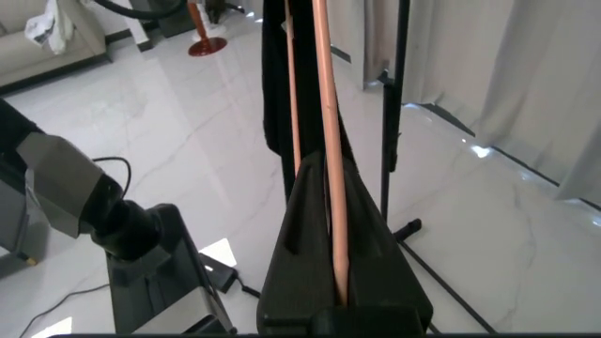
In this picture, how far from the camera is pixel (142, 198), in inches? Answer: 66 in
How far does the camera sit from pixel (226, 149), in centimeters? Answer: 187 cm
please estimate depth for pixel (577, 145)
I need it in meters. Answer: 1.17 m
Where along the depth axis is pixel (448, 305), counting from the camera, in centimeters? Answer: 106 cm
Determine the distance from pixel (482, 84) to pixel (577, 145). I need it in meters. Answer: 0.45 m
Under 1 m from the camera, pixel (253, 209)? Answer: no
